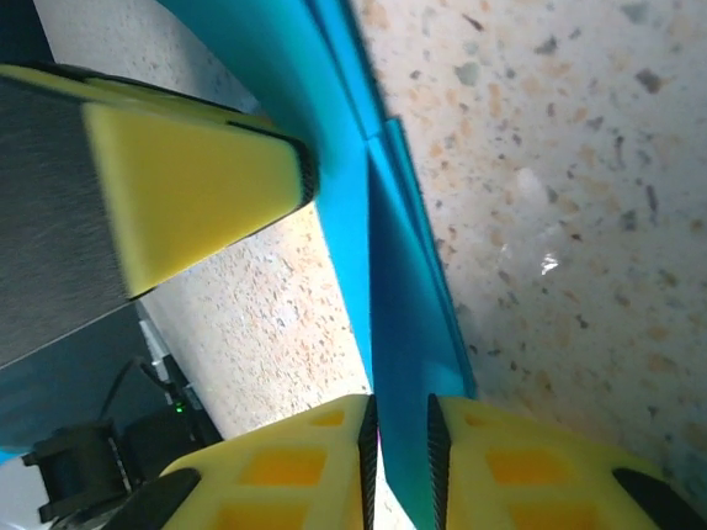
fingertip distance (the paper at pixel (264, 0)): 9.0 cm
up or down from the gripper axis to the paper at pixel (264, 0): up
